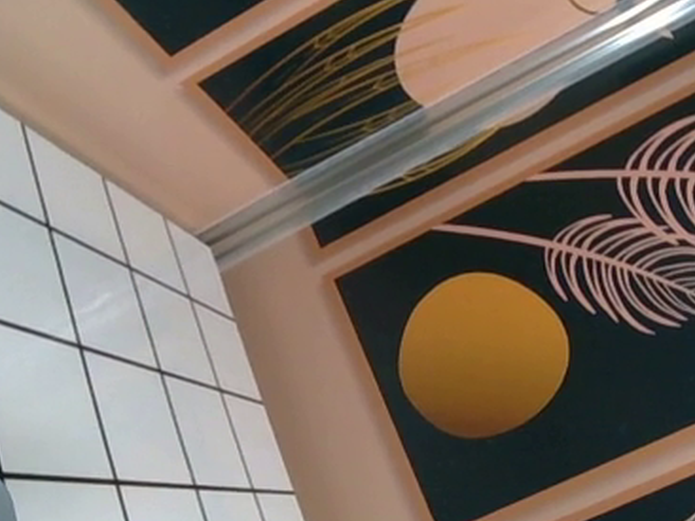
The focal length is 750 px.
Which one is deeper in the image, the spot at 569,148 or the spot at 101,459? spot at 569,148
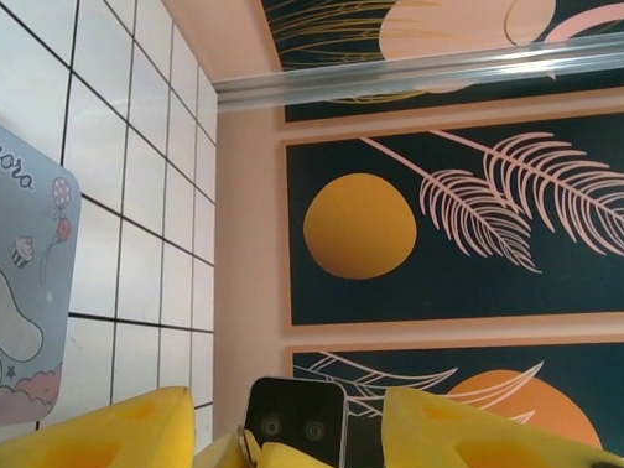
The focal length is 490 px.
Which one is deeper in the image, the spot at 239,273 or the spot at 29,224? spot at 239,273
